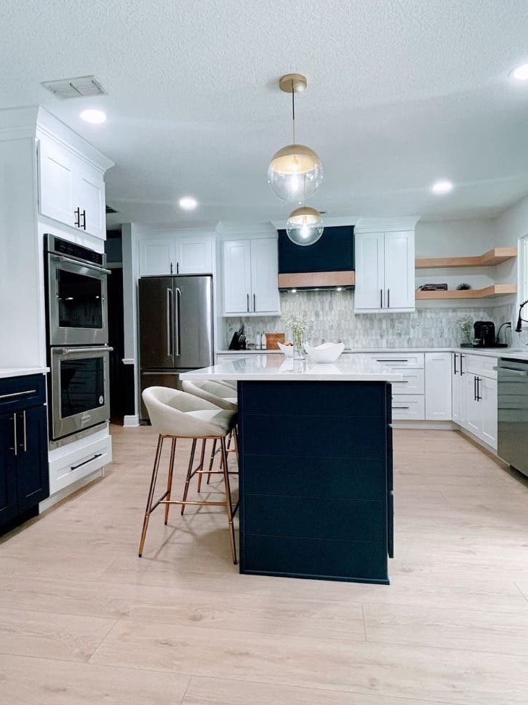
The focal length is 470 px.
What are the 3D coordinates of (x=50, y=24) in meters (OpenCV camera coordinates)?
(-0.98, -1.50, 2.11)

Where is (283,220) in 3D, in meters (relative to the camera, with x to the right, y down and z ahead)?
(0.25, -1.64, 5.87)

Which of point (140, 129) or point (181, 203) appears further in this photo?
point (181, 203)

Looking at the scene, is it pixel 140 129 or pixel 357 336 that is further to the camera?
pixel 357 336

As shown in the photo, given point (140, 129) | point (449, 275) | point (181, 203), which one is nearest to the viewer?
point (140, 129)

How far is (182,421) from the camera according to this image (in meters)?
2.23

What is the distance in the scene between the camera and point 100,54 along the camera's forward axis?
235 cm

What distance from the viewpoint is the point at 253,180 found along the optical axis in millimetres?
4407

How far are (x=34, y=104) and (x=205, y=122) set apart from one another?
3.52ft

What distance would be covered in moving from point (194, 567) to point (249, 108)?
2699 mm

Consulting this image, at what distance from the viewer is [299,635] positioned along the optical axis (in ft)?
5.75

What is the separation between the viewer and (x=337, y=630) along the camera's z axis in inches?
70.2

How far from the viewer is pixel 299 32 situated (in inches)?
88.1

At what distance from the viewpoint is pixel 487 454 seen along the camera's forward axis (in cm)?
444

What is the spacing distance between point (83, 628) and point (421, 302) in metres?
5.40

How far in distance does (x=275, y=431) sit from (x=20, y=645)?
4.09 feet

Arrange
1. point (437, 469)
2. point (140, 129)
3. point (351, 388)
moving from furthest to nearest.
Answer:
point (437, 469)
point (140, 129)
point (351, 388)

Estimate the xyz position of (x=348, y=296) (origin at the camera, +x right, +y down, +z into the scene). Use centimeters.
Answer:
(111, -74, 626)

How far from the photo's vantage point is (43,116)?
292 centimetres

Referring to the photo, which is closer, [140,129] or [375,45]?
[375,45]

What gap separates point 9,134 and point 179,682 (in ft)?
10.3

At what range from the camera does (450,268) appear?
612 cm

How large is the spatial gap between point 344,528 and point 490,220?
17.3 ft
